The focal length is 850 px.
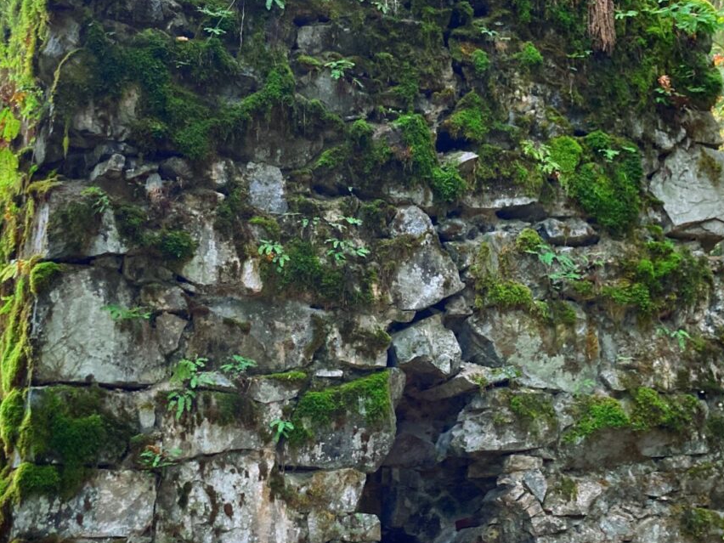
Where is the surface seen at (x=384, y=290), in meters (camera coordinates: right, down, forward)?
(0.13, 0.11, 4.80)

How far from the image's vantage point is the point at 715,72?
20.4 ft

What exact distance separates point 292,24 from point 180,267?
1.71m

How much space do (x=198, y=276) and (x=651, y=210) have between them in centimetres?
322

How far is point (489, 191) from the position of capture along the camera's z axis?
5270 mm

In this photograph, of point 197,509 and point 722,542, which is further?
point 722,542

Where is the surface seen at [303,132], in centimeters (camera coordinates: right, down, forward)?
(-33, -80, 486)

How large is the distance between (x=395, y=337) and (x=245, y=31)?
195cm

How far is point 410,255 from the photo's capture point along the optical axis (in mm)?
4916

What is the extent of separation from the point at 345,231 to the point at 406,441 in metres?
1.35

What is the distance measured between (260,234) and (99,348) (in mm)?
1029

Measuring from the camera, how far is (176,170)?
4.47 metres

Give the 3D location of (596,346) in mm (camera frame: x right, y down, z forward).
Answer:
(1480, 473, 5300)

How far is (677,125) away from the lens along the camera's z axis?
6051 millimetres

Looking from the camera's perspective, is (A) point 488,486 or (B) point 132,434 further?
(A) point 488,486

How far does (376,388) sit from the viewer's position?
4.58m

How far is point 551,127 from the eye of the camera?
18.4 ft

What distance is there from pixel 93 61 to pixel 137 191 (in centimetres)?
71

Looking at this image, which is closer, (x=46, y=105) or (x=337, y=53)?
(x=46, y=105)

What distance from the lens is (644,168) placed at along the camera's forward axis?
5.88m

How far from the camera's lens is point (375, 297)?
4.76 metres
